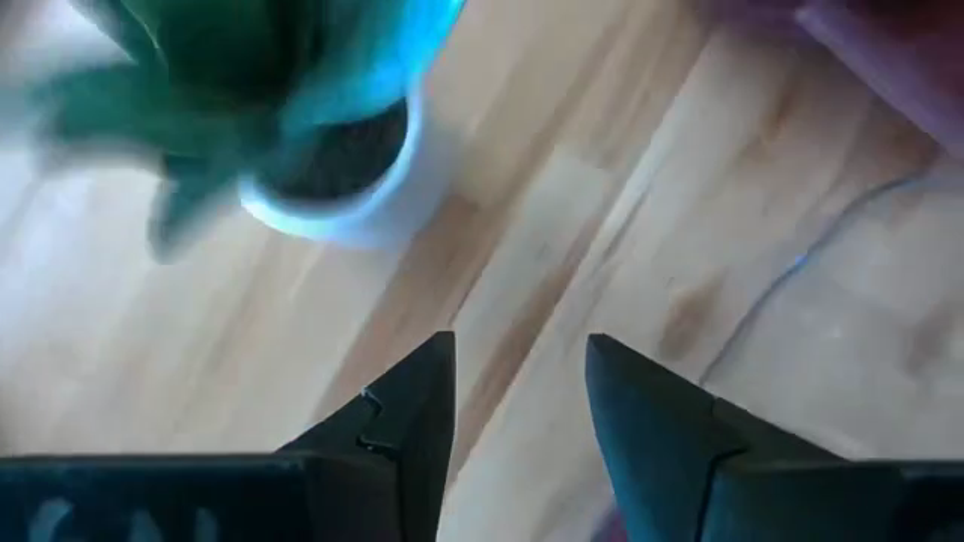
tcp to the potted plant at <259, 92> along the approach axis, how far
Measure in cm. 6.0
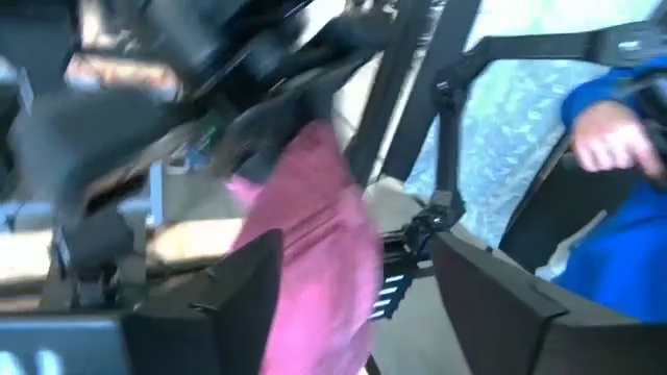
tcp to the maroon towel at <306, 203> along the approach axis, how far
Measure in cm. 5.7
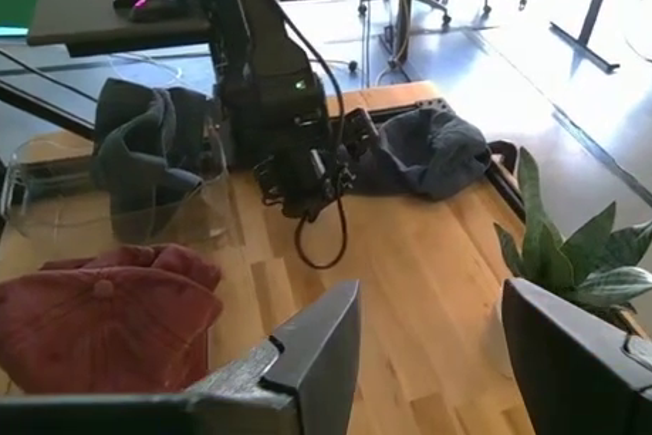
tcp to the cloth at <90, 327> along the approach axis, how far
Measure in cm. 24.7
